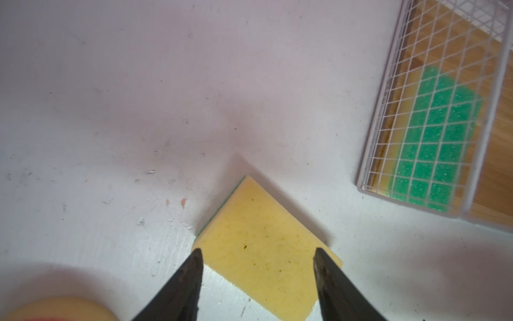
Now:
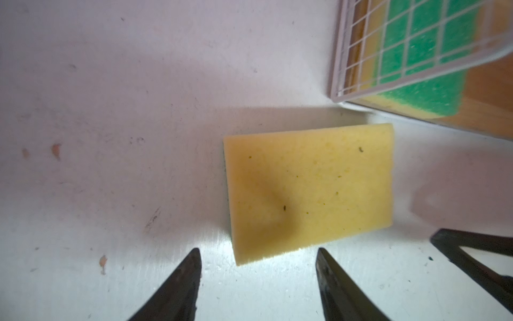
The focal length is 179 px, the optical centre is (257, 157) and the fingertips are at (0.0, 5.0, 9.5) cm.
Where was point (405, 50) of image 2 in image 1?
[409, 184]
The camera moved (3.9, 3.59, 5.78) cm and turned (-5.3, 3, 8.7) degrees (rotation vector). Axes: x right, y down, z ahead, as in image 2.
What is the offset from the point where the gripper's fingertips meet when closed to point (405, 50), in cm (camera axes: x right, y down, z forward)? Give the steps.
Match in image 1: (409, 184)
Lens distortion: small, but non-square pixels can throw off triangulation
Depth: about 8.3 cm
Right of the camera: about 6.8 cm
Down from the camera: about -4.7 cm
From the fingertips = (right, down, depth) - fingertips = (6.8, -4.7, 8.3) - (0.0, 5.0, 9.5) = (6.8, -9.7, -1.2) cm
Between the fingers? no
